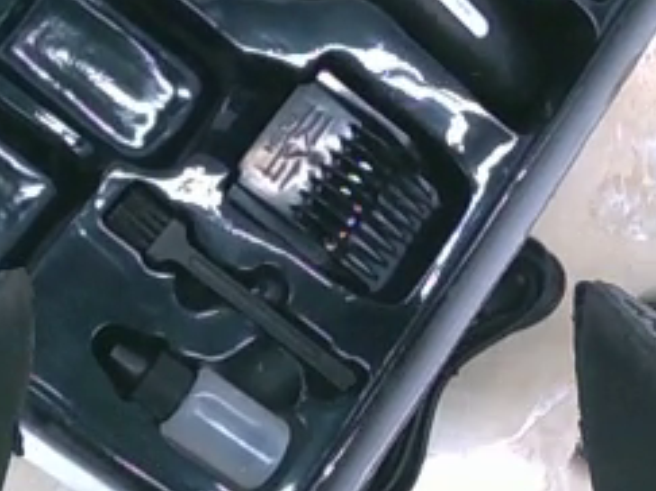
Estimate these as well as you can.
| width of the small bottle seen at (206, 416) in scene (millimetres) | 21 |
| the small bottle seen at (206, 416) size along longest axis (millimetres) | 55 |
